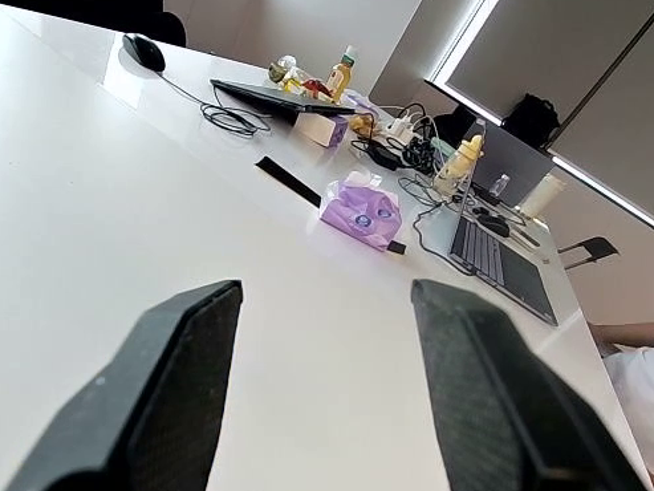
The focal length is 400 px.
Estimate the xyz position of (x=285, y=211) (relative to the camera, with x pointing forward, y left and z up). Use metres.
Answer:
(0.581, 0.059, 0.048)

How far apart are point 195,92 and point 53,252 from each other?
561mm

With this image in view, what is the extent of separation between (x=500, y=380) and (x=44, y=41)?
798mm

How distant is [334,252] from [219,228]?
16.4cm

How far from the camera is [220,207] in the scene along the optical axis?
50.1cm

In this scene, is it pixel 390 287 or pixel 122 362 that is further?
pixel 390 287

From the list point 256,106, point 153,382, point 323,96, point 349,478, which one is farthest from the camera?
point 323,96

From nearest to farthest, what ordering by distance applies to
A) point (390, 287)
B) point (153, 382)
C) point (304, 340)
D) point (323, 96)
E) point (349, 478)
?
1. point (153, 382)
2. point (349, 478)
3. point (304, 340)
4. point (390, 287)
5. point (323, 96)

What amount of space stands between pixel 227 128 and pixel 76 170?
34.4 cm

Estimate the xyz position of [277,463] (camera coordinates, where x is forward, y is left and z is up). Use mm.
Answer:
(268, 33, -149)

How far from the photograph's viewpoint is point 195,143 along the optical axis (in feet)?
2.008

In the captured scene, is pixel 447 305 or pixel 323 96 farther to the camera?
pixel 323 96

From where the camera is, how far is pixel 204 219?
0.462 meters

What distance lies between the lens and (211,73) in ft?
3.151

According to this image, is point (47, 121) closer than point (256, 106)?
Yes

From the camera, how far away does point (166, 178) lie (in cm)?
49.0

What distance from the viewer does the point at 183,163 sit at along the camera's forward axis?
0.542 meters

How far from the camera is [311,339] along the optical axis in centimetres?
38.7

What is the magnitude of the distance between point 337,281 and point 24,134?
1.190 ft

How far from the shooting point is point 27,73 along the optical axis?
1.729 ft

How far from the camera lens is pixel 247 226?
1.630 feet

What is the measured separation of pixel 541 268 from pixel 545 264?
0.084m

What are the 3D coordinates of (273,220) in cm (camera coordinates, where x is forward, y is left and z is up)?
(54.0, 7.1, 3.2)
